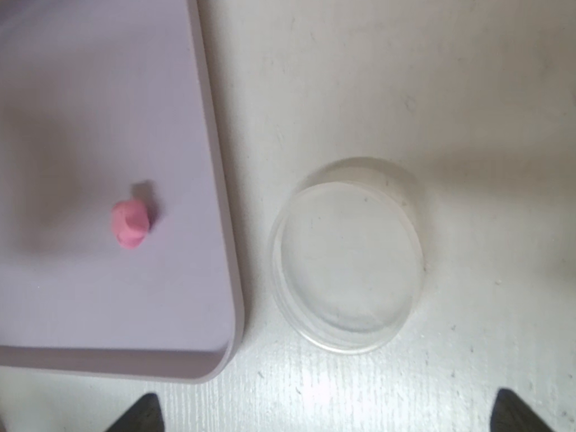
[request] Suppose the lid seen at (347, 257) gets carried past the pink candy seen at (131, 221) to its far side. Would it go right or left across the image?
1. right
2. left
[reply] 2
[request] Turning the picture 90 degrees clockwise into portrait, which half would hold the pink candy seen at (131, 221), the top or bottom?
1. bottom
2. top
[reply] 2
